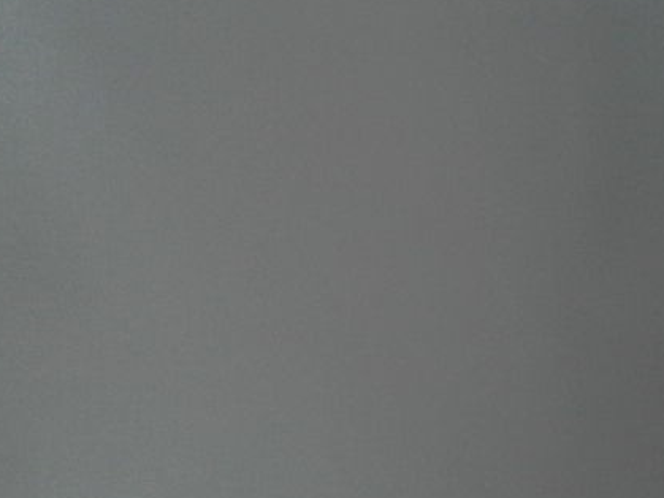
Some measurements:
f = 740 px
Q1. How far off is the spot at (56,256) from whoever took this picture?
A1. Roughly 37cm from the viewpoint.

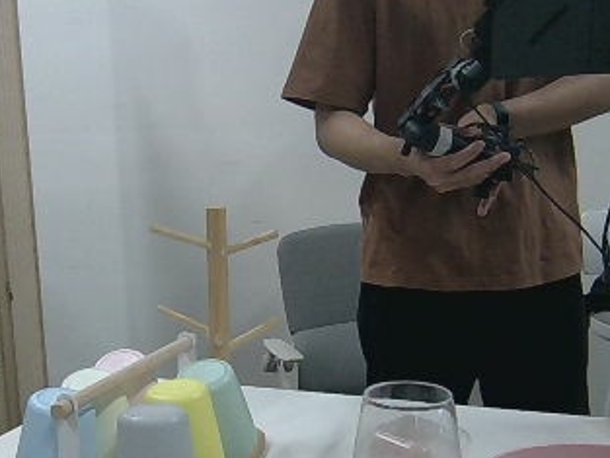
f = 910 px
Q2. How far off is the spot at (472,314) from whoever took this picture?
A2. Roughly 148cm from the viewpoint.

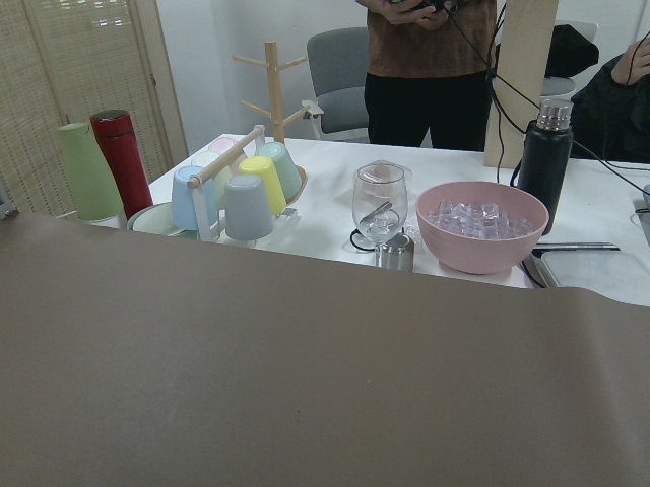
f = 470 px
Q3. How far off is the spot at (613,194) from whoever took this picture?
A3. Roughly 96cm from the viewpoint.

